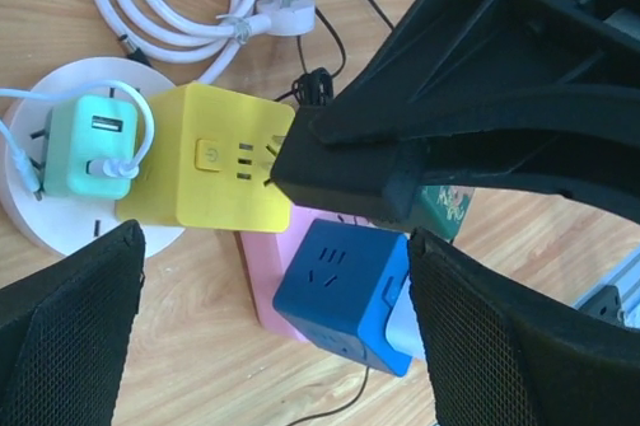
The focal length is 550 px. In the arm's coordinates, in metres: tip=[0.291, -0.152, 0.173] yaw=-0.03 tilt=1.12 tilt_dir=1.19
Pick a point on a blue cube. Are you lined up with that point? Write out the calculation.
Blue cube: pixel (349, 270)
Going straight down, the gripper lands at: (87, 228)
Error right in the picture ≈ 0.113 m
Error up in the picture ≈ -0.019 m
Picture right, in the arm's axes = (cos(yaw), sin(yaw)) = (cos(-0.03), sin(-0.03)) = (1.000, -0.030)
Picture up, in the arm's axes = (-sin(yaw), cos(yaw)) = (0.030, 1.000)
Move = error right · picture right + error up · picture up = 0.113 · (1.000, -0.030) + (-0.019) · (0.030, 1.000) = (0.112, -0.022) m
New position = tip + move = (0.291, -0.152) + (0.112, -0.022) = (0.403, -0.174) m
Distance to move = √(0.112² + (-0.022)²) = 0.114 m
Lined up (within 0.02 m)? 0.114 ≥ 0.02, so no
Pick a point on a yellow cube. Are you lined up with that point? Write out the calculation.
Yellow cube: pixel (202, 187)
Going straight down, the gripper lands at: (87, 228)
Error right in the picture ≈ 0.019 m
Error up in the picture ≈ 0.017 m
Picture right, in the arm's axes = (cos(yaw), sin(yaw)) = (cos(-0.03), sin(-0.03)) = (1.000, -0.030)
Picture up, in the arm's axes = (-sin(yaw), cos(yaw)) = (0.030, 1.000)
Move = error right · picture right + error up · picture up = 0.019 · (1.000, -0.030) + 0.017 · (0.030, 1.000) = (0.020, 0.016) m
New position = tip + move = (0.291, -0.152) + (0.020, 0.016) = (0.311, -0.136) m
Distance to move = √(0.020² + 0.016²) = 0.026 m
Lined up (within 0.02 m)? 0.026 ≥ 0.02, so no
